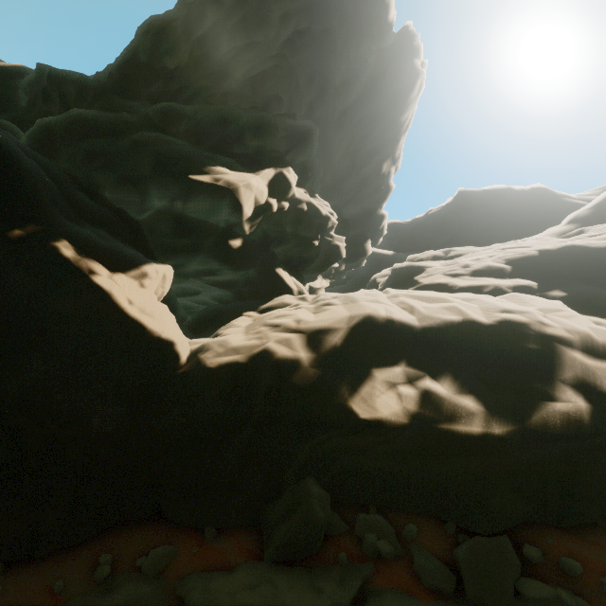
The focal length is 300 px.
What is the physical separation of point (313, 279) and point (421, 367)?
1126cm

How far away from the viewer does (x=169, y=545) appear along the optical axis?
636 centimetres

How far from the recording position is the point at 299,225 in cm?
1473

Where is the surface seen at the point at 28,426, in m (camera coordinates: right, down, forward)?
(-5.57, 2.51, 6.16)

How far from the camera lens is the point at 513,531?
6039 mm

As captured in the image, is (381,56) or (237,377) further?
(381,56)

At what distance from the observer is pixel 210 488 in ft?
22.3

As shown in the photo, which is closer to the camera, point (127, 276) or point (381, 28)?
point (127, 276)

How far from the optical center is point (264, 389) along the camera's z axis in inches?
265

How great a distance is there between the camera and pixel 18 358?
6.43 meters

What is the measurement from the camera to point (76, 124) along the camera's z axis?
10922mm

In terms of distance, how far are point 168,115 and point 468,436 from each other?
1564cm

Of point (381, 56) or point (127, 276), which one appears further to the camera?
point (381, 56)

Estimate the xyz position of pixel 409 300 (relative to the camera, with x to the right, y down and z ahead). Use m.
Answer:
(3.40, -0.08, 9.67)

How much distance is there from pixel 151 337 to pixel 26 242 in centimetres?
303

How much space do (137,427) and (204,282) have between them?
8.01m

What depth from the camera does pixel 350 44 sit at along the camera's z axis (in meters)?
20.5

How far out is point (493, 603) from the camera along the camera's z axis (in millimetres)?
4805

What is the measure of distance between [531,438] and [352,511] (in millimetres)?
4012

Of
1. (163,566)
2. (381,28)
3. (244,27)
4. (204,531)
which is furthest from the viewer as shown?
(381,28)

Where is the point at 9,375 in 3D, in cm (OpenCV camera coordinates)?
(-602, 149, 623)

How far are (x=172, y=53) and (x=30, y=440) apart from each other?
20229 millimetres

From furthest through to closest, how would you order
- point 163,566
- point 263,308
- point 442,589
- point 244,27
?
1. point 244,27
2. point 263,308
3. point 163,566
4. point 442,589
